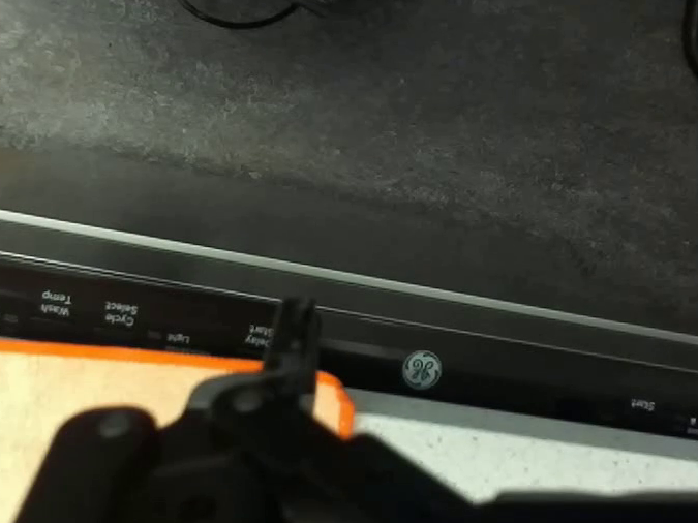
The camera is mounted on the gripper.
### What's the z-distance of the spot at pixel (532, 405) from the camera? In cm, please.
40.7 cm.

### Distance of the spot at pixel (51, 308) from the lens? In cm, please.
36.9 cm.

### Quick check: how far is the spot at pixel (532, 405) from the spot at pixel (462, 355)? In cm, please.
4.8 cm.

### What's the camera depth reading for the spot at pixel (462, 355)? In cm, please.
40.0 cm.

### Need to know if the spot at pixel (189, 505) is further from the camera than the spot at pixel (516, 51). (Y/N)
N.

### Distance from camera to the spot at pixel (649, 198): does it exceed 300 cm? (Y/N)
N.

